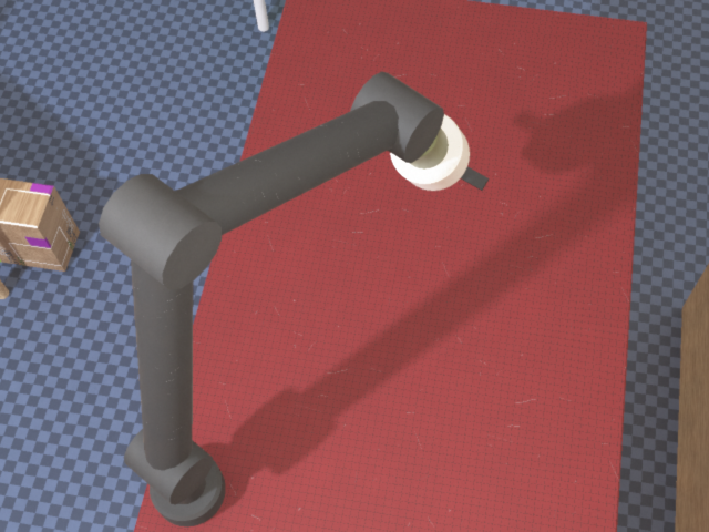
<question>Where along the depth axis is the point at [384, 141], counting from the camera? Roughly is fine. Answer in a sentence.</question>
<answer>I'd say 87 centimeters.</answer>
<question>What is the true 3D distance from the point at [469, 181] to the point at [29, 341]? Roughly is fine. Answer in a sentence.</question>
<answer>I'd say 140 centimeters.</answer>
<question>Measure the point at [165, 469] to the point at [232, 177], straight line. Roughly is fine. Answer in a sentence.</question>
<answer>They're about 35 centimeters apart.</answer>
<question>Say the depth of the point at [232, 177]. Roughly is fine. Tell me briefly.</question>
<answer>Looks like 75 centimeters.</answer>
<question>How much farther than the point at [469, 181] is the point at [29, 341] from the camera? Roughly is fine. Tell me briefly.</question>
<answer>Around 109 centimeters, I think.</answer>
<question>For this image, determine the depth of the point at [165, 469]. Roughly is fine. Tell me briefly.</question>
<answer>Roughly 96 centimeters.</answer>
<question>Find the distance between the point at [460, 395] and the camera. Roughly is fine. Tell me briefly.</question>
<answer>Approximately 114 centimeters.</answer>
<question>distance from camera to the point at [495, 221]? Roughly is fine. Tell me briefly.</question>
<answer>Roughly 125 centimeters.</answer>
